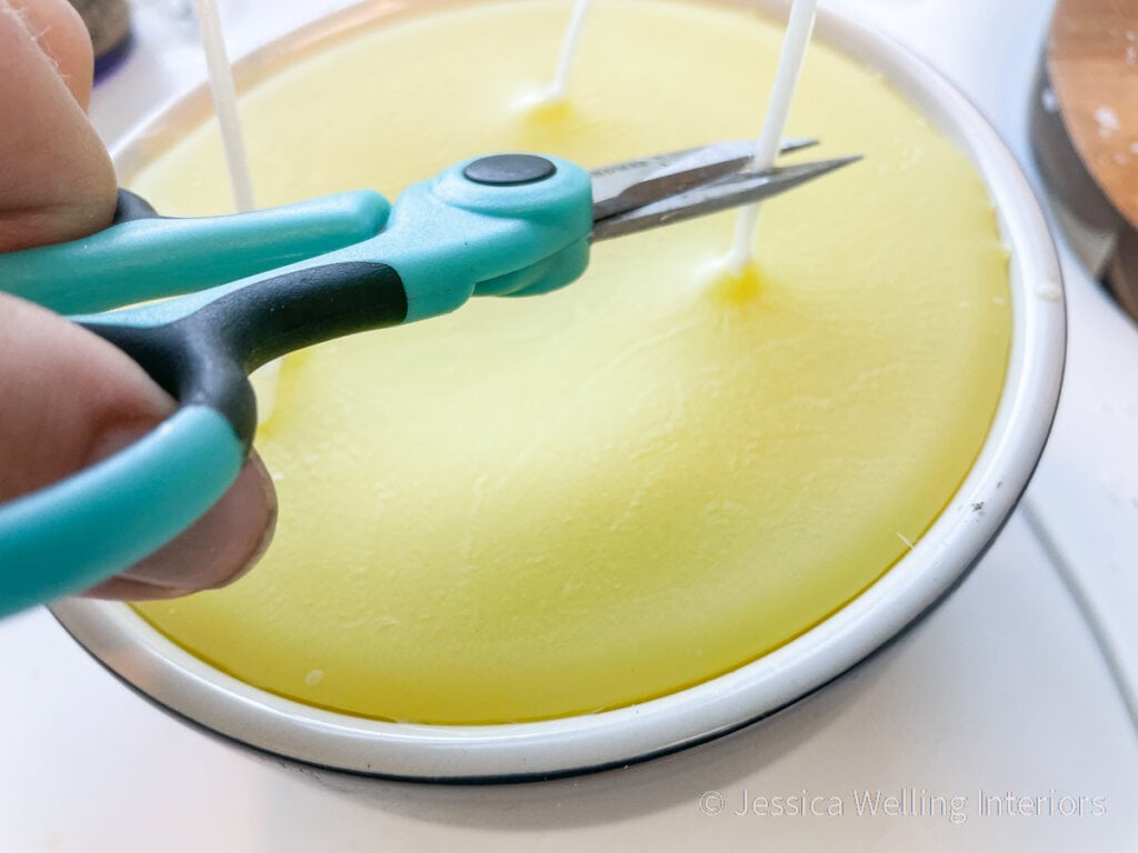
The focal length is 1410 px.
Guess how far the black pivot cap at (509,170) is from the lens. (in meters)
Around 0.202 m.
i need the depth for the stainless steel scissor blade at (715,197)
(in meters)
Around 0.210 m.
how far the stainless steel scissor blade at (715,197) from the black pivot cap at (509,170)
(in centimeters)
Around 3.1 cm.
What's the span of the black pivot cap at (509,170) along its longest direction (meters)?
Around 0.014 m.
